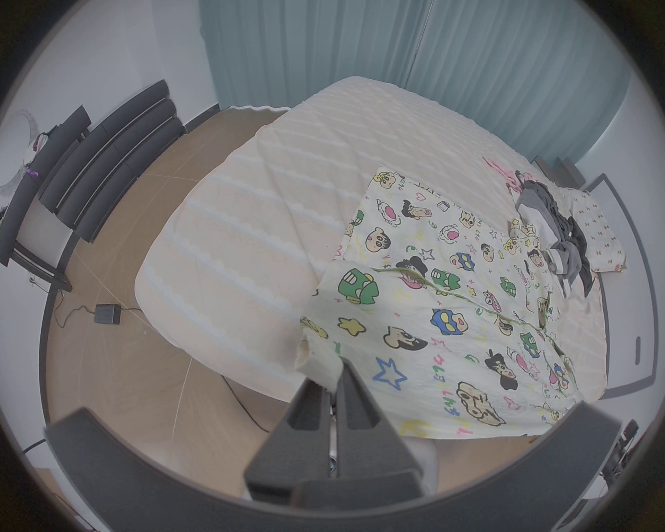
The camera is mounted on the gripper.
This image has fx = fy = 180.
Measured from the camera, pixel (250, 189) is 31 cm away.
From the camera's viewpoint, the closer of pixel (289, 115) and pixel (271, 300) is pixel (271, 300).
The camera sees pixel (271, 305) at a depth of 23 cm.
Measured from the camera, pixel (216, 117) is 127 cm away.
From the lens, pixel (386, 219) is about 31 cm away.
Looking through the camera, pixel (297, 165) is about 35 cm away.
